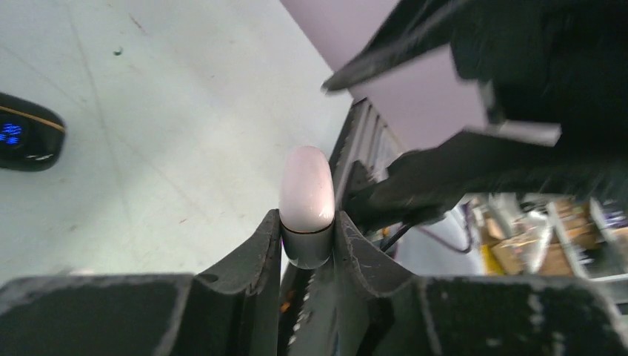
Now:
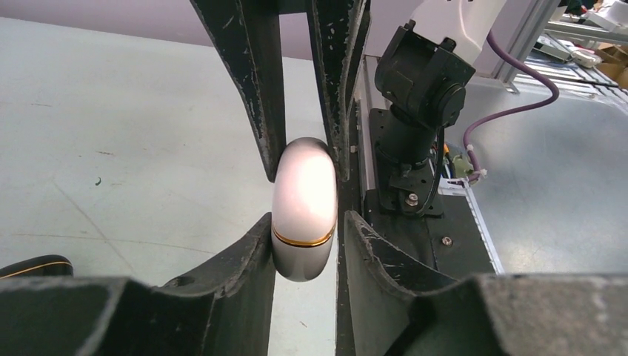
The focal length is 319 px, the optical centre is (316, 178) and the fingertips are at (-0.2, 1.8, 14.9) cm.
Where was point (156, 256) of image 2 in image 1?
[146, 177]
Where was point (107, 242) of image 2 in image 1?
[103, 128]
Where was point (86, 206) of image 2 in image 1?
[96, 71]
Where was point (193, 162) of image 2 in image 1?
[213, 101]
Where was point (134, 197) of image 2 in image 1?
[147, 98]
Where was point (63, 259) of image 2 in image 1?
[60, 123]
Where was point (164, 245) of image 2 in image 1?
[157, 171]
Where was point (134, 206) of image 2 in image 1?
[144, 108]
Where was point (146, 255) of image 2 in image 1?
[137, 170]
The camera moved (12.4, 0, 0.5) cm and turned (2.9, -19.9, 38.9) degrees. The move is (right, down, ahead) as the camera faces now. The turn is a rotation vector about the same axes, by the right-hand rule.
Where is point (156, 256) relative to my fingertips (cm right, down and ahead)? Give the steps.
In image 1: (146, 177)
Lens distortion: small
Without the rotation = (146, 177) rotated by (-2.9, 19.9, -38.9) degrees = (300, 254)
Parallax in x = 300 - 156 = 144 px
Pixels from centre = 300 - 316 = -16 px
Depth = (focal length · move right - pixels from centre · move ahead) / parallax = (319 · 12.4 - (-16) · 0.5) / 144 = (3955.6 - (-8)) / 144 = 3963.6 / 144 = 27.5 cm
Right of the camera = (x - centre x) · depth / focal length = (156 - 316) · 27.5 / 319 = -13.8 cm
Down from the camera = (y - centre y) · depth / focal length = (256 - 178) · 27.5 / 319 = 6.7 cm
Offset = (right, down, depth) - fingertips = (-13.8, 6.7, 27.5) - (-0.2, 1.8, 14.9) = (-13.6, 4.9, 12.6) cm
Would closing now pinch that exact spot? no
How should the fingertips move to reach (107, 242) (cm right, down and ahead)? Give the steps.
In image 1: (103, 128)
Lens distortion: small
Without the rotation = (103, 128) rotated by (-2.9, 19.9, -38.9) degrees = (248, 240)
Parallax in x = 248 - 107 = 141 px
Pixels from centre = 248 - 316 = -68 px
Depth = (focal length · move right - pixels from centre · move ahead) / parallax = (319 · 12.4 - (-68) · 0.5) / 141 = (3955.6 - (-34)) / 141 = 3989.6 / 141 = 28.3 cm
Right of the camera ≈ -18.8 cm
Down from the camera ≈ 5.7 cm
Offset = (right, down, depth) - fingertips = (-18.8, 5.7, 28.3) - (-0.2, 1.8, 14.9) = (-18.6, 3.9, 13.4) cm
Would closing now pinch that exact spot? no
